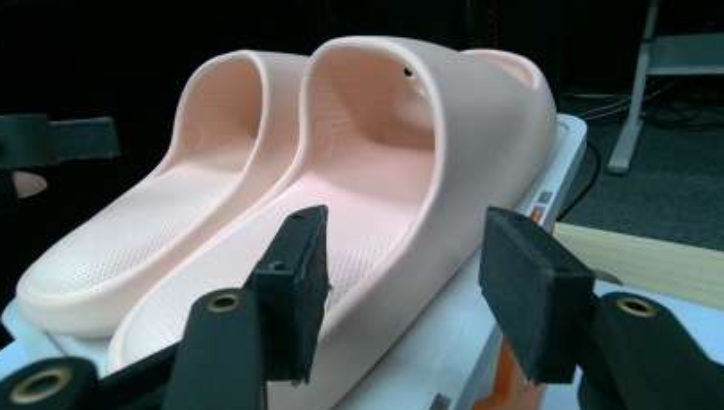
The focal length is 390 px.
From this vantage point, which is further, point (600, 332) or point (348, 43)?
point (348, 43)

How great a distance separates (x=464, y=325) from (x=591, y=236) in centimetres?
34.9

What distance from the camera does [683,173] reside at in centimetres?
139.5

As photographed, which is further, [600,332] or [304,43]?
[304,43]

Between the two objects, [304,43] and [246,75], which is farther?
[304,43]

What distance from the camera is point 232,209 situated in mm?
191

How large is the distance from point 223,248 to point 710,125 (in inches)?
82.91

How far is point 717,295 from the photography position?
1.057 ft

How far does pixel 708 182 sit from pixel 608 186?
30.1 cm

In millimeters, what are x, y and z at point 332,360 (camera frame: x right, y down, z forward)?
(-9, 46, 114)

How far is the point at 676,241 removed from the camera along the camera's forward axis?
1.17m

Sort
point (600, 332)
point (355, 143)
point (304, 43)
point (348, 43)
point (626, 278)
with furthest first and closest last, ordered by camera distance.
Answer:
point (304, 43) → point (626, 278) → point (355, 143) → point (348, 43) → point (600, 332)

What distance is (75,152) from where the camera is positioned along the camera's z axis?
23.9 cm

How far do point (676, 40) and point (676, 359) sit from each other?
1.93m

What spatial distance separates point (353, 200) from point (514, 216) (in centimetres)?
8.8

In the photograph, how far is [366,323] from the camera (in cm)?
12.0

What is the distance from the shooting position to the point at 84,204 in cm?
98.8

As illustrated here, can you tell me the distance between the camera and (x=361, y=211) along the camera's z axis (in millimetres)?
160

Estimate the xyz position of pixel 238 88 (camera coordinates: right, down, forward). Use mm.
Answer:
(-79, -75, 248)

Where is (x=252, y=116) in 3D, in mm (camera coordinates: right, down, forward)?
(-78, -63, 276)

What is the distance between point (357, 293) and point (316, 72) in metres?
0.11

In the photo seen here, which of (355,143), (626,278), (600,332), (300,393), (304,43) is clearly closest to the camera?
(600,332)

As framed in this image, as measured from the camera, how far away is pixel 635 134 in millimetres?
1590
